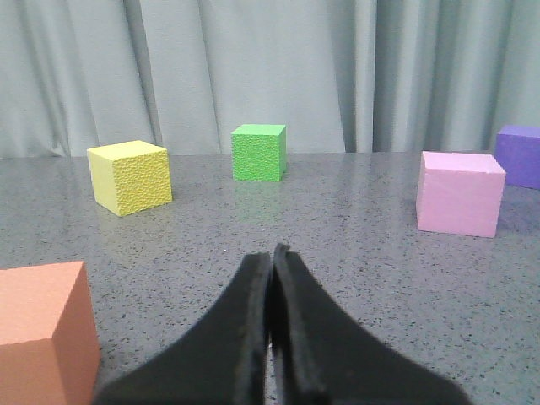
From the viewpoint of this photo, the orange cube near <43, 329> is 0.161 m away.
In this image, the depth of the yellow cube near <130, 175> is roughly 0.414 m.
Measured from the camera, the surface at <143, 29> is 0.598 m away.
